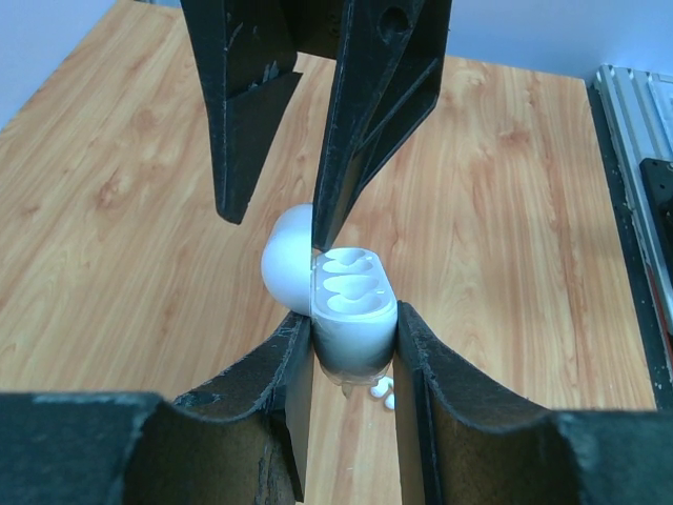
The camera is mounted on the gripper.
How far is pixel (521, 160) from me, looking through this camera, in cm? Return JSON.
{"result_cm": 55.2}
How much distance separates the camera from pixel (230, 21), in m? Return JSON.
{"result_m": 0.139}
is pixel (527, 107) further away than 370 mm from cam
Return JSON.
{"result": true}
